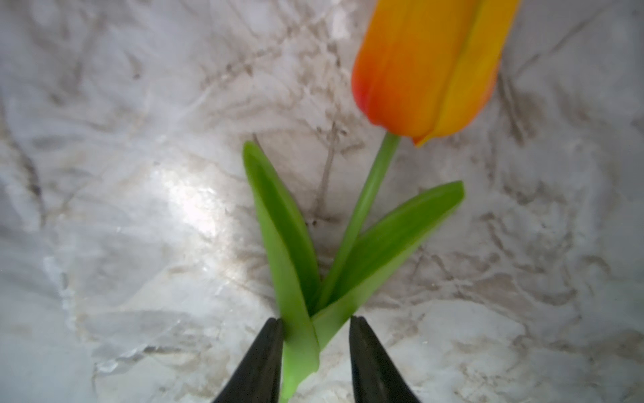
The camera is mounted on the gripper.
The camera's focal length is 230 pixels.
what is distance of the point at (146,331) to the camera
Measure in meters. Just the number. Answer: 0.10
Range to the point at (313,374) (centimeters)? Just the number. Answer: 12
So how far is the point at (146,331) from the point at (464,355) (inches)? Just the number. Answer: 6
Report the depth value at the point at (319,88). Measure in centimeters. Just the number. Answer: 7
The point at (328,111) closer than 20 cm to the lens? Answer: Yes.
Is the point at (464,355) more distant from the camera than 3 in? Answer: Yes.
